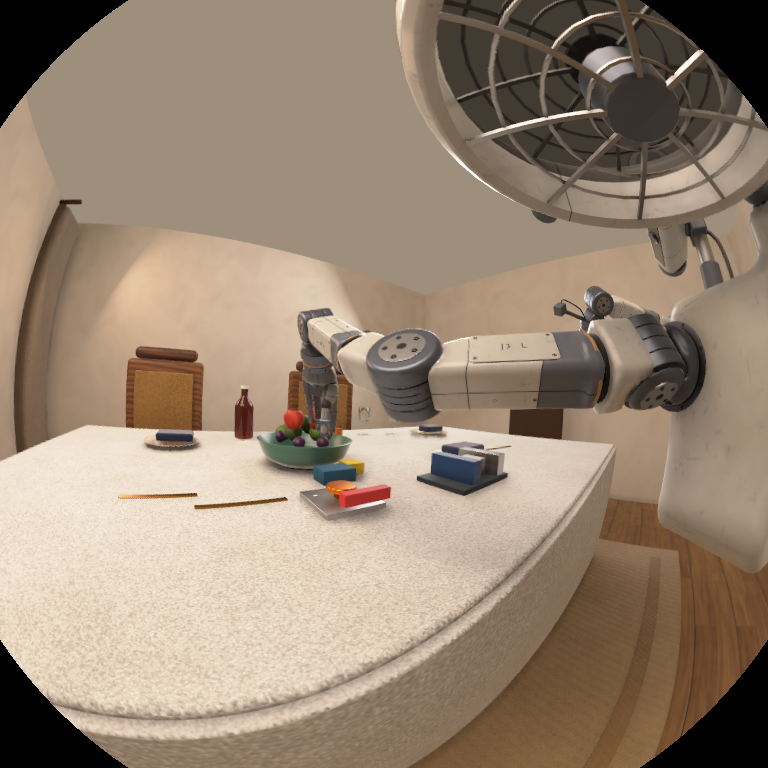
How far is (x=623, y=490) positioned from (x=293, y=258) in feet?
14.99

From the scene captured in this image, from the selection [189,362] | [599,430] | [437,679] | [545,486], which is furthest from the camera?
[599,430]

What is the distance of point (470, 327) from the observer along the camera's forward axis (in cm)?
372.2

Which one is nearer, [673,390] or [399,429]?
[673,390]

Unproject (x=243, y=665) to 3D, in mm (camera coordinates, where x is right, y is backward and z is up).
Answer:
(-128, -134, -256)

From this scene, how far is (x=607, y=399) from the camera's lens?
0.675 ft

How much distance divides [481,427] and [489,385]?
350.9 centimetres

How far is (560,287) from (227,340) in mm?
3790

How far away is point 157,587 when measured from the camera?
0.637 feet

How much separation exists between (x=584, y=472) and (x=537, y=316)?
2.66m

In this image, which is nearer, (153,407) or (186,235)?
(153,407)

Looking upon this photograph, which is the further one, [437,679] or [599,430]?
[599,430]

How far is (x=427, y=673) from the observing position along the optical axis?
0.18 meters

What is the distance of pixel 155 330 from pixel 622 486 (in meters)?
5.02

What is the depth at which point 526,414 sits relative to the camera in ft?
7.75

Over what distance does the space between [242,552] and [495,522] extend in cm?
47.6

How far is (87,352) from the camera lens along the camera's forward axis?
1625mm

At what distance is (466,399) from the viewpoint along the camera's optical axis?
0.26 meters

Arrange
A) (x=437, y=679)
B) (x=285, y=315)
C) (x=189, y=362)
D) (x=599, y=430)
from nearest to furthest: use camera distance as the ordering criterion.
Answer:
1. (x=437, y=679)
2. (x=189, y=362)
3. (x=599, y=430)
4. (x=285, y=315)

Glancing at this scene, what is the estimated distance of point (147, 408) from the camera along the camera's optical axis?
1.30 meters

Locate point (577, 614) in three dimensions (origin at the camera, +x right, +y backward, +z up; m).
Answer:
(0.897, -0.742, -1.068)

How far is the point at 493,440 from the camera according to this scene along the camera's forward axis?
5.286 ft

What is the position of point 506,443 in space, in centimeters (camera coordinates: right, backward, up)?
(71.5, -149.1, -34.7)
